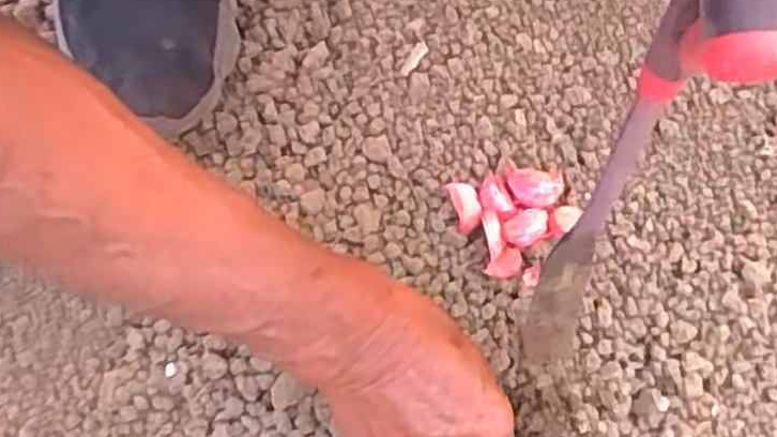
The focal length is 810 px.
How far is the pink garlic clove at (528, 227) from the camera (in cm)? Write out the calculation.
Edges: (501, 228), (548, 228)
True size ≈ 2.8 cm
Size in the image = 548 - 501 = 47 px
Distance from the camera = focal length * true size / size in the image = 810 * 2.8 / 47 = 48.3 cm
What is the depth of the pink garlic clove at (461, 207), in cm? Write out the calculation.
Edges: (453, 182), (471, 232)
True size ≈ 3.3 cm
Size in the image = sqrt((471 - 453)^2 + (232 - 182)^2) = 53 px
Distance from the camera = focal length * true size / size in the image = 810 * 3.3 / 53 = 50.4 cm
